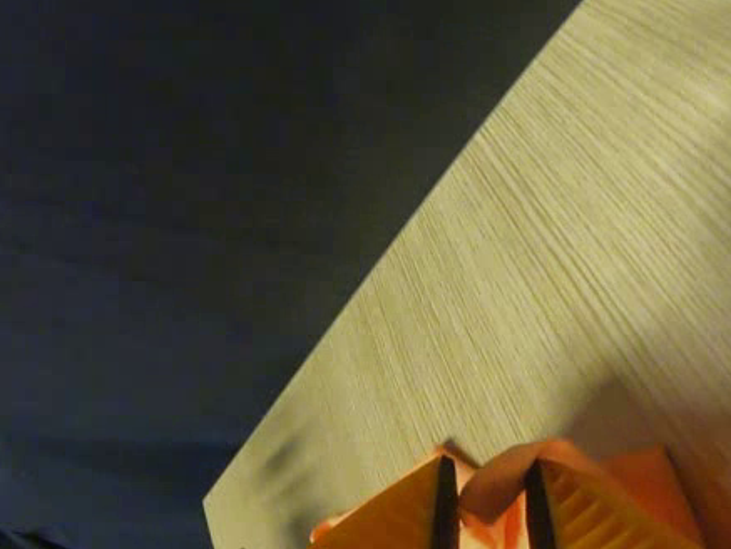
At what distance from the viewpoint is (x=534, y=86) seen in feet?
0.820

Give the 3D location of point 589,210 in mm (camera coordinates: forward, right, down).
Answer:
(208, 93, -30)

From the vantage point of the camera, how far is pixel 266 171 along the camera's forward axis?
27.8 centimetres

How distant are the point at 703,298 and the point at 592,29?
0.160 meters

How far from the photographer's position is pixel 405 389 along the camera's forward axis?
11.79 inches

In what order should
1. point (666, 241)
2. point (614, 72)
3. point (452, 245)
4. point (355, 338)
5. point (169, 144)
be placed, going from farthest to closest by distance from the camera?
point (355, 338) → point (452, 245) → point (169, 144) → point (614, 72) → point (666, 241)

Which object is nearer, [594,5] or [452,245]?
[594,5]

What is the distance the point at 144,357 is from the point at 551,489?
362 millimetres

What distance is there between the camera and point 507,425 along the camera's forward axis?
22.5 cm

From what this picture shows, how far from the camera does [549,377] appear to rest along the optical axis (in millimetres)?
211

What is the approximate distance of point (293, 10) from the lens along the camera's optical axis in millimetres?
204

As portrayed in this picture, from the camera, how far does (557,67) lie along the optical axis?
23.7 cm

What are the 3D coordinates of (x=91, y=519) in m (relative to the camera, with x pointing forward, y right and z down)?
(0.588, -0.388, 0.376)

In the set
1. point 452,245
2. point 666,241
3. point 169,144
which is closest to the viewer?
point 666,241

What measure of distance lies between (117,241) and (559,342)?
24.7 cm

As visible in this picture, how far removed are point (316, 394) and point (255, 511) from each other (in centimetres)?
20.5

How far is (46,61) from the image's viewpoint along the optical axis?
190 mm

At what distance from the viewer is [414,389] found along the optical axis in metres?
0.293

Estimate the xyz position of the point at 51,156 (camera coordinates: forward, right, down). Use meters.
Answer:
(0.232, -0.162, -0.061)

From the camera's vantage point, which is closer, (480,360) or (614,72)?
(614,72)

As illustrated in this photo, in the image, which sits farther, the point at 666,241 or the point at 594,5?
the point at 594,5

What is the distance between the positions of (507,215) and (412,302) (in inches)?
3.47

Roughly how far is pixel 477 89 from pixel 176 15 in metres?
0.158
